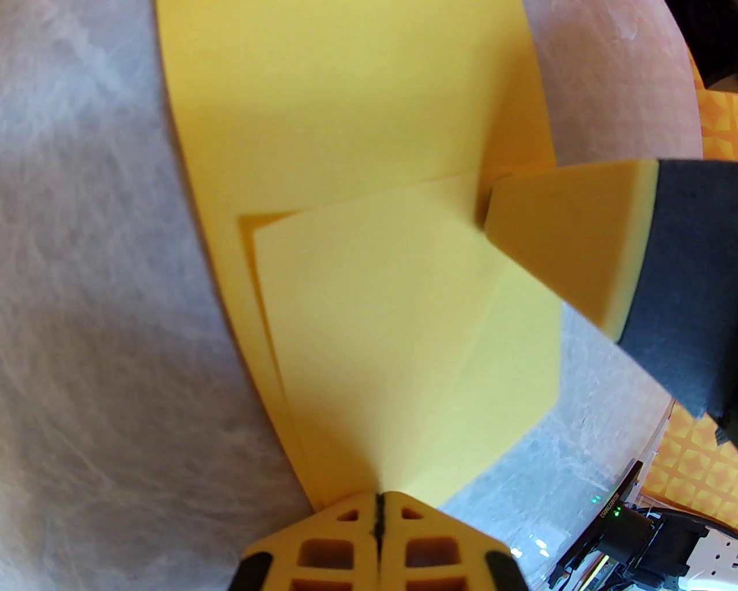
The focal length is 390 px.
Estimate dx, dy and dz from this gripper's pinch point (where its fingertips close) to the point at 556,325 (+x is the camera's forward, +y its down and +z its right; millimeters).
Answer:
(29, -41, 70)

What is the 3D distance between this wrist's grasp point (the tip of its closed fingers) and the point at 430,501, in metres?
0.03

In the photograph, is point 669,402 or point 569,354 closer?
point 569,354

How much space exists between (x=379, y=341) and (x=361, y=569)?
0.04 m

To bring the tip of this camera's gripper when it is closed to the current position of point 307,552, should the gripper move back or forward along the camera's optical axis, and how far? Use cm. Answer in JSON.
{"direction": "back", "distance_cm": 2.4}

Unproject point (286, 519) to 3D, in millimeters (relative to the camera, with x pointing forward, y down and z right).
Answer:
(78, 48, -19)

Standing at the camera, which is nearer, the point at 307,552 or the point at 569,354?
the point at 307,552

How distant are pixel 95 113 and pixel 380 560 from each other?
0.09 meters

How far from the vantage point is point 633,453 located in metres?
0.33

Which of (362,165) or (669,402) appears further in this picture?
(669,402)

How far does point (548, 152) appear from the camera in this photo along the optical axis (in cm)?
9.7

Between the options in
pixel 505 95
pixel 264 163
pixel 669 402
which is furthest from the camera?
pixel 669 402

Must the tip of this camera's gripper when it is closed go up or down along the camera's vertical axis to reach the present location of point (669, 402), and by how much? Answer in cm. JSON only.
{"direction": "down", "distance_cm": 9.0}

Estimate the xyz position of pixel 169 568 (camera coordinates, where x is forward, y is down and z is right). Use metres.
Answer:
(0.063, 0.059, -0.045)

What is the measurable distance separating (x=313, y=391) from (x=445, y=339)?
1.34 inches

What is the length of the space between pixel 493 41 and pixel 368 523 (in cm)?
11.7

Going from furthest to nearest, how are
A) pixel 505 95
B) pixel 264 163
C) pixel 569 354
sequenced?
pixel 569 354 → pixel 505 95 → pixel 264 163

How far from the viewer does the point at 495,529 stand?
147 millimetres

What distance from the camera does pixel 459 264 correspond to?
86mm

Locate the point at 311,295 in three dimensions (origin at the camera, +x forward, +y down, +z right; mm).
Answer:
(67, -3, -10)

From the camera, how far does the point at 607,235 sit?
0.06 meters

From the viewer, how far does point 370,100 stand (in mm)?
63

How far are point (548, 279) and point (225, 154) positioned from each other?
0.06 meters

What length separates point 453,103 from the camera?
0.07 m

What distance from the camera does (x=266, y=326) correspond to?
64 mm

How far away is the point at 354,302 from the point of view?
0.238ft
